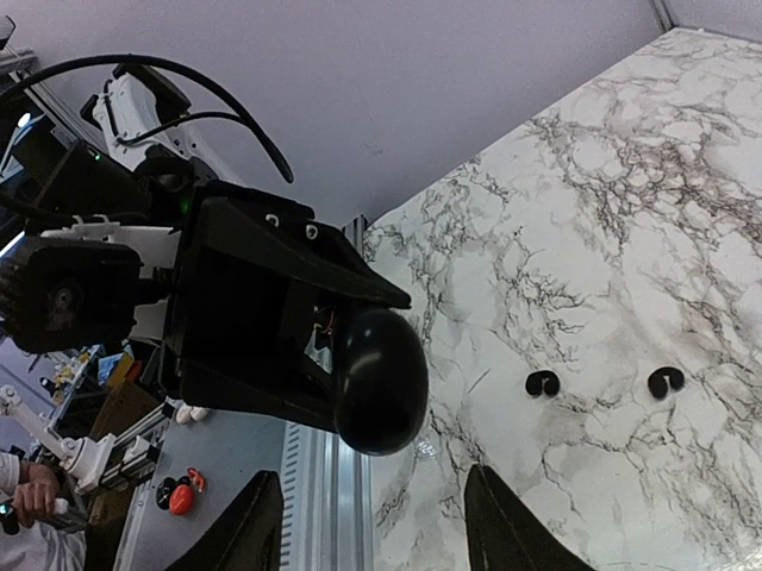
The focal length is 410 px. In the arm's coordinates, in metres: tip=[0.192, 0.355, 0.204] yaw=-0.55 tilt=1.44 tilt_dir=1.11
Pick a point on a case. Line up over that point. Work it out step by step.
Case: pixel (379, 381)
Spot straight below the gripper: below the image
Error right in the image ≈ 0.015 m
Error up in the image ≈ 0.018 m
Image right, in the arm's axes = (cos(yaw), sin(yaw)) = (cos(-0.55), sin(-0.55)) = (0.853, -0.523)
Image up, in the arm's axes = (-sin(yaw), cos(yaw)) = (0.523, 0.853)
Move = error right × image right + error up × image up = 0.015 × (0.853, -0.523) + 0.018 × (0.523, 0.853) = (0.022, 0.008) m
New position = tip + move = (0.192, 0.355) + (0.022, 0.008) = (0.214, 0.363) m
Length of the move = √(0.022² + 0.008²) = 0.023 m
Lined up before the move (within 0.02 m)? 0.023 ≥ 0.02, so no
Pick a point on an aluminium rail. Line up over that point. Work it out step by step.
Aluminium rail: pixel (322, 500)
Spot straight below the gripper: below the image
Error right in the image ≈ -0.208 m
Error up in the image ≈ 0.127 m
Image right, in the arm's axes = (cos(yaw), sin(yaw)) = (cos(-0.55), sin(-0.55)) = (0.853, -0.523)
Image up, in the arm's axes = (-sin(yaw), cos(yaw)) = (0.523, 0.853)
Move = error right × image right + error up × image up = -0.208 × (0.853, -0.523) + 0.127 × (0.523, 0.853) = (-0.111, 0.217) m
New position = tip + move = (0.192, 0.355) + (-0.111, 0.217) = (0.081, 0.572) m
Length of the move = √((-0.111)² + 0.217²) = 0.244 m
Lined up before the move (within 0.02 m)? 0.244 ≥ 0.02, so no
